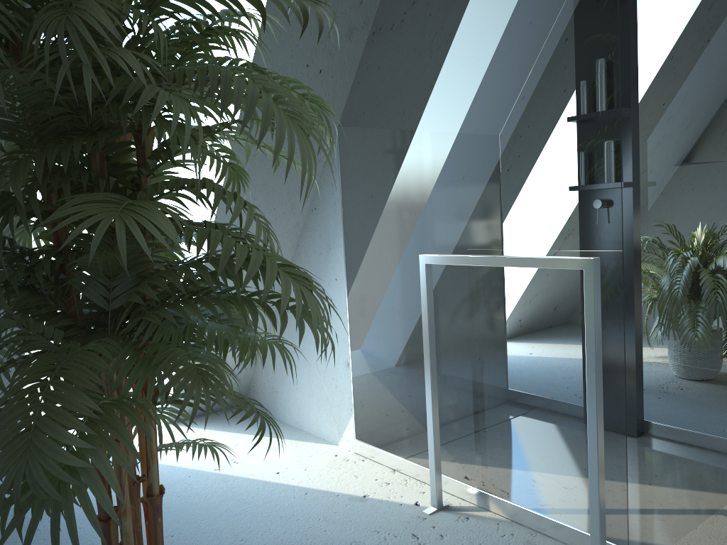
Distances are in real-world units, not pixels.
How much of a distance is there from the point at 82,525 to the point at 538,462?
5.04 ft

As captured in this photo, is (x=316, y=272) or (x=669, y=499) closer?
(x=669, y=499)

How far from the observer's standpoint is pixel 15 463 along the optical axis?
750 mm

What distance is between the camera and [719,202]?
7.80 ft

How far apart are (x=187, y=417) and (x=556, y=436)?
1.06 m

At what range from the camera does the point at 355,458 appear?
2.61 metres

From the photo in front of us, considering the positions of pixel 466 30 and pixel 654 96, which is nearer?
pixel 466 30

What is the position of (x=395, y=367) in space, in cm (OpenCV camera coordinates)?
(12, 36, 240)

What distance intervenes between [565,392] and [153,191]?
49.9 inches

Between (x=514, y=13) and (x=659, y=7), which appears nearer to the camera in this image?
(x=514, y=13)

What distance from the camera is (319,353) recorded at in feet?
9.23

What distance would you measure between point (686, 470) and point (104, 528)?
6.69ft

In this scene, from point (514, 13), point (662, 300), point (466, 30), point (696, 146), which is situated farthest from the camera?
point (662, 300)

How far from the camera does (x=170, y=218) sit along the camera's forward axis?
109 cm

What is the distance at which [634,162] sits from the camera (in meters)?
2.58

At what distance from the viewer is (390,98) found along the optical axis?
228cm

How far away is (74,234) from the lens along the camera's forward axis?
29.9 inches

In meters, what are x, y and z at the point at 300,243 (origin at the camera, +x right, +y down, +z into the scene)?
(-0.28, -0.13, 2.85)

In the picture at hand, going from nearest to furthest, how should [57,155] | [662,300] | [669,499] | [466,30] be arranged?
1. [57,155]
2. [466,30]
3. [669,499]
4. [662,300]

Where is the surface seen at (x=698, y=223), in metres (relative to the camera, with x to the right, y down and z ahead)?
(1.30, -0.19, 2.44)

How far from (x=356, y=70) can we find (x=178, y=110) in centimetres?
166

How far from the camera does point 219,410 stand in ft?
11.1

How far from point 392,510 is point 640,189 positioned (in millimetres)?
1632
